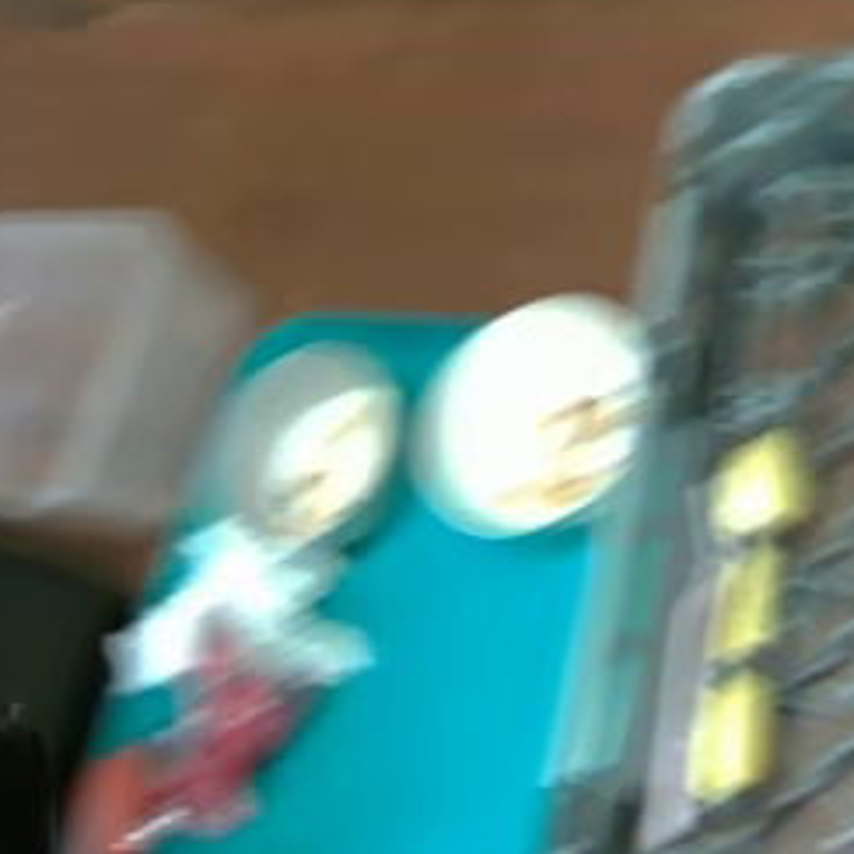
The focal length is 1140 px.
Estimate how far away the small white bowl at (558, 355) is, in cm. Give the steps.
Actual span ≈ 11.7 cm
Edges: (532, 306), (532, 530)
Span in the image = 530 - 306 = 224 px
Depth = focal length · actual span / span in the image = 1140 · 11.7 / 224 = 59.5 cm
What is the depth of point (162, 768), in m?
0.628
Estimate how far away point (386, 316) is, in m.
0.685
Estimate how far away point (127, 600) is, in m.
0.694
